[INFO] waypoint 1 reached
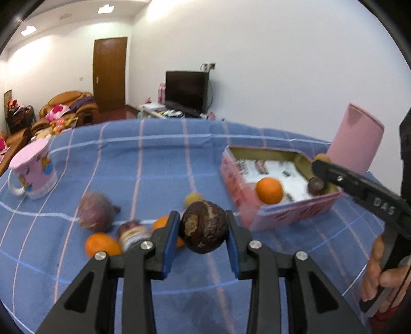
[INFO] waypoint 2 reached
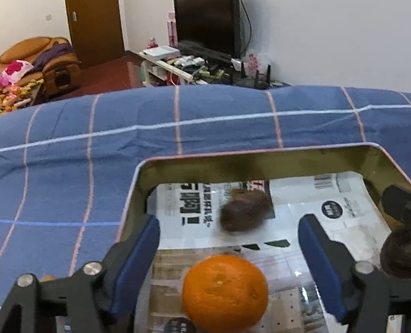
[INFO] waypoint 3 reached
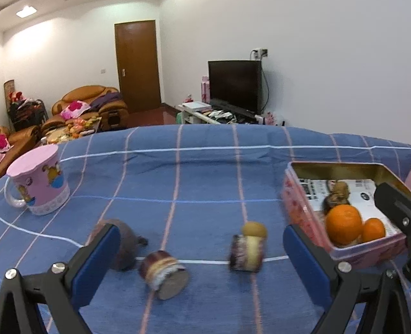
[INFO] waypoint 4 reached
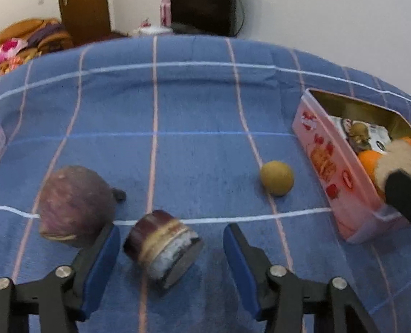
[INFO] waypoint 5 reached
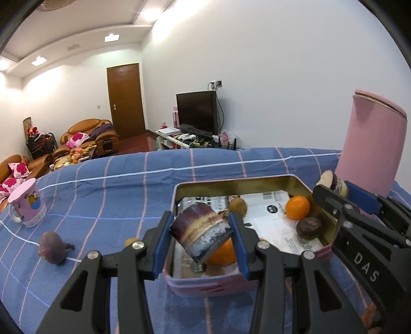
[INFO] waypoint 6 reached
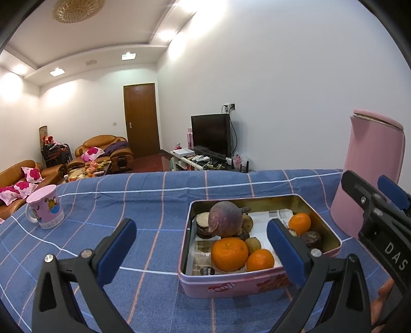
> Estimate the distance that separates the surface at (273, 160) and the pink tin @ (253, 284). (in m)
1.267
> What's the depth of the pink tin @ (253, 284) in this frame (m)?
0.127
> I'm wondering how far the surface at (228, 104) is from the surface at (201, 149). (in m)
0.680
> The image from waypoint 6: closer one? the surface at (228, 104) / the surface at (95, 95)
surface at (228, 104)
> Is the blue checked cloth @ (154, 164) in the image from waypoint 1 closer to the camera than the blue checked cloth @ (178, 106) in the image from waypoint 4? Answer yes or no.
No.
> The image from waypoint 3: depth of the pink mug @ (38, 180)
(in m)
0.203
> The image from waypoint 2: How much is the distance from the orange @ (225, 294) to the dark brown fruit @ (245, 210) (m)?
0.068
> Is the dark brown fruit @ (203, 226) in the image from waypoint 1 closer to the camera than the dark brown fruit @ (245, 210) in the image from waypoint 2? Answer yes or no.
Yes.
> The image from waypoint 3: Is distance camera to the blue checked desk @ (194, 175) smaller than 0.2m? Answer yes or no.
No.
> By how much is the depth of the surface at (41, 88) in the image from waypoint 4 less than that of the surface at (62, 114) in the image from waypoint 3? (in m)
2.347
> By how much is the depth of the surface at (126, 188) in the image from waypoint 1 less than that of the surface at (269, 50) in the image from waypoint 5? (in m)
0.591
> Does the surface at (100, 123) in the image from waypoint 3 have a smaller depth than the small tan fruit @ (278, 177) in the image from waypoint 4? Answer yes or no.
No.
